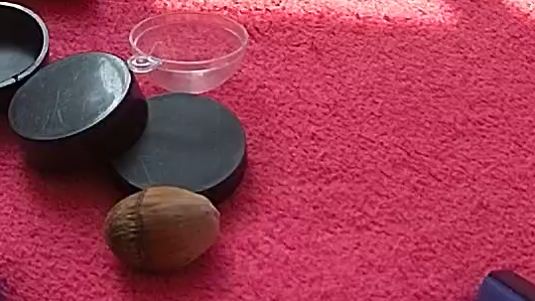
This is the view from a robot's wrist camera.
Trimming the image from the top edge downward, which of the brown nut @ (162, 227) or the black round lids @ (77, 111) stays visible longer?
The brown nut.

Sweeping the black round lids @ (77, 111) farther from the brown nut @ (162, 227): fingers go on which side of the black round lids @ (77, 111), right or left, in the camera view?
Right.

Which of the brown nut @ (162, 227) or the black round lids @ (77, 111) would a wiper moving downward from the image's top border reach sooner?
The black round lids.

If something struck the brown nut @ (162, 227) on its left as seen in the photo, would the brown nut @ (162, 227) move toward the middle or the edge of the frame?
The middle.

